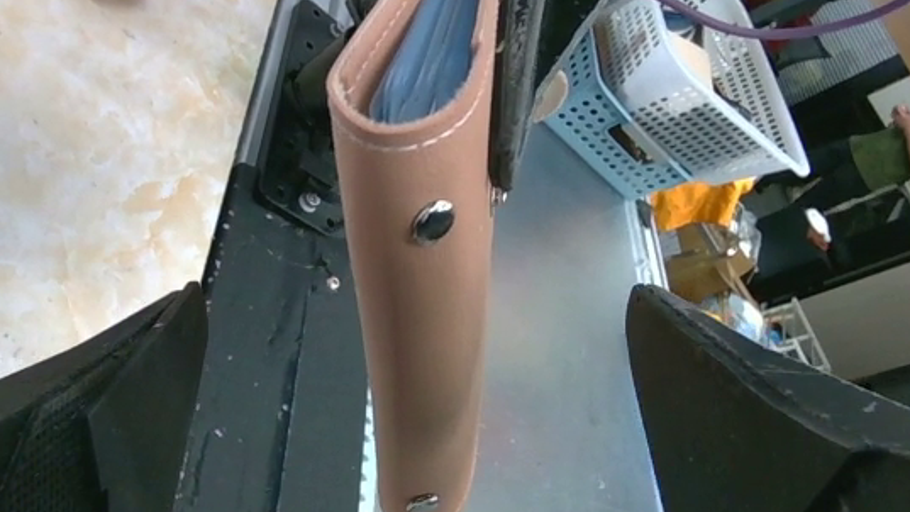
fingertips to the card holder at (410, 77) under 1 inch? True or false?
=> False
